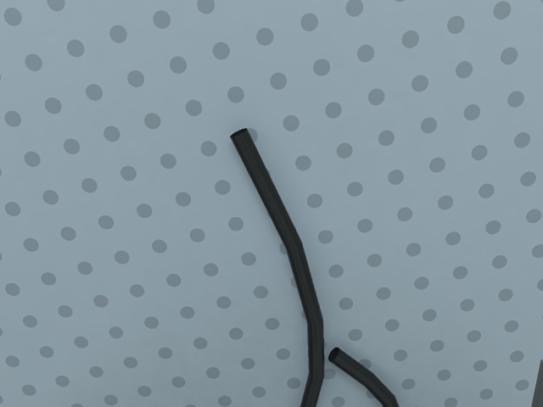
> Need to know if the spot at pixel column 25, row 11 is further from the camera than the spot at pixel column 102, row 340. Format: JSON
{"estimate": false}
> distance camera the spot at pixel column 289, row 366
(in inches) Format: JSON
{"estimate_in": 8.6}
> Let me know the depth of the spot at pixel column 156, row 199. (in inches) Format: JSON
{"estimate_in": 7.6}
